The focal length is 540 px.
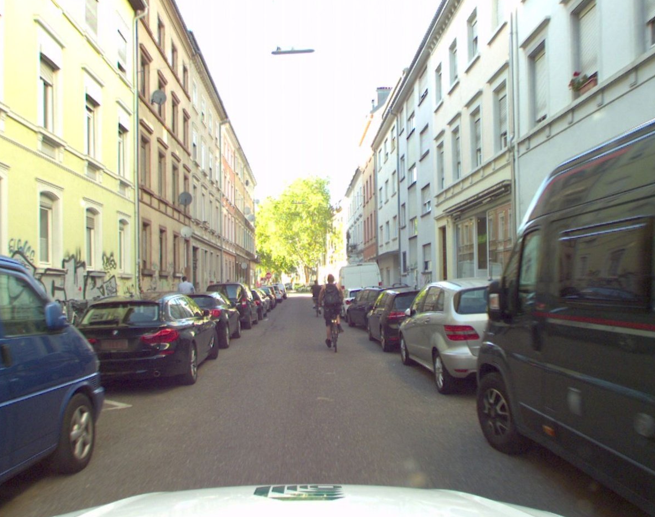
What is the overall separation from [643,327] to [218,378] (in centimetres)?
702

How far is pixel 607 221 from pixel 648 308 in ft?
1.93

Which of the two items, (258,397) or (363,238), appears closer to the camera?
(258,397)

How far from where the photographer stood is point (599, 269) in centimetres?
340

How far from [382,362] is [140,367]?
484 centimetres

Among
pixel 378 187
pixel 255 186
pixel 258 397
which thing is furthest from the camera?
pixel 255 186

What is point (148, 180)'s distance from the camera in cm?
2153

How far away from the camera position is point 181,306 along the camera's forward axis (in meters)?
8.82

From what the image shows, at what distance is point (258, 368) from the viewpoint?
31.8 feet

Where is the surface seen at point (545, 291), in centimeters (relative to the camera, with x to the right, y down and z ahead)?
(151, 24, 388)

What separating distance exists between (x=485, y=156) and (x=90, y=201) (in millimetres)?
12073

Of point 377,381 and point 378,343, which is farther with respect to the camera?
point 378,343

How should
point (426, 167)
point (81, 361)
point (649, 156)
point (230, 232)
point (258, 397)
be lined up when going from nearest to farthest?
point (649, 156)
point (81, 361)
point (258, 397)
point (426, 167)
point (230, 232)

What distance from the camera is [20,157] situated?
11.4 meters

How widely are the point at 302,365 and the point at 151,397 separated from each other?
127 inches

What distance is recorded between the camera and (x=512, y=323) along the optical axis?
4.57 metres

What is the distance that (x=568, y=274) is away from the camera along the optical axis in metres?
3.72

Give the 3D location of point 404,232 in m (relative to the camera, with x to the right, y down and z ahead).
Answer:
(4.17, -1.42, 30.59)

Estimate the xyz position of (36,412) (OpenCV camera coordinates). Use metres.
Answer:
(-2.10, 1.09, 3.68)

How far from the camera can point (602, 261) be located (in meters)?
3.32

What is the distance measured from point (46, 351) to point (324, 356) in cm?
789

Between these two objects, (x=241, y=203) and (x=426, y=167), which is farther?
(x=241, y=203)

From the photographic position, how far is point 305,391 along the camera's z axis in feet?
24.6
